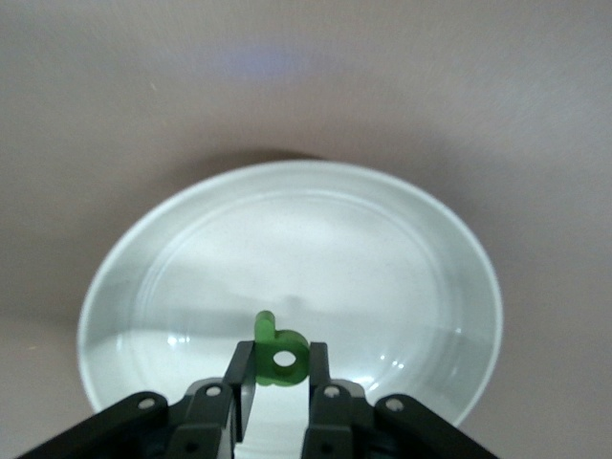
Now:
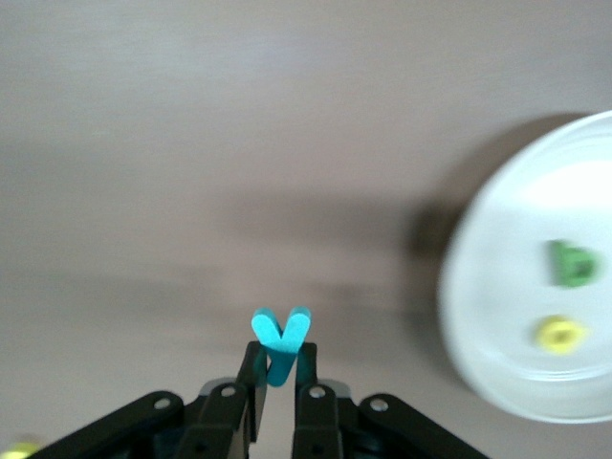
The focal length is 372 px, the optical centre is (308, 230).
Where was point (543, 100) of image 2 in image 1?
[234, 131]
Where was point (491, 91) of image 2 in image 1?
[159, 110]
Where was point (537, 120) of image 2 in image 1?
[229, 155]
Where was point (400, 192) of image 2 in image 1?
[48, 231]
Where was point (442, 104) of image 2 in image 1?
[88, 121]
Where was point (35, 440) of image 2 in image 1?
out of view
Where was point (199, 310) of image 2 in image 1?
out of view
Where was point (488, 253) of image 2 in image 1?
[169, 316]
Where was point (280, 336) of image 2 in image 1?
moved
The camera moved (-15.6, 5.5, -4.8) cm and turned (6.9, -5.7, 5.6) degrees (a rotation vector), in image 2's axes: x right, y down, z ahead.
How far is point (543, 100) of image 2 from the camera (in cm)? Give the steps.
In image 1: (234, 131)
Lens distortion: small
Corrected for the turn = (234, 131) rotated by (-6.9, 5.7, -5.6) degrees = (266, 184)
Parallax in x = 266 - 543 = -277 px
Pixels from centre = 266 - 308 = -42 px
Depth = (focal length · move right - pixels from centre · move ahead) / parallax = (372 · (-15.6) - (-42) · (-4.8)) / (-277) = (-5803.2 - 201.6) / (-277) = -6004.8 / (-277) = 21.7 cm
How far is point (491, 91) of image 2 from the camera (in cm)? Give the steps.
In image 1: (159, 110)
Lens distortion: small
Corrected for the turn = (159, 110) rotated by (-6.9, 5.7, -5.6) degrees = (196, 173)
Parallax in x = 196 - 491 = -295 px
Pixels from centre = 196 - 308 = -112 px
Depth = (focal length · move right - pixels from centre · move ahead) / parallax = (372 · (-15.6) - (-112) · (-4.8)) / (-295) = (-5803.2 - 537.6) / (-295) = -6340.8 / (-295) = 21.5 cm
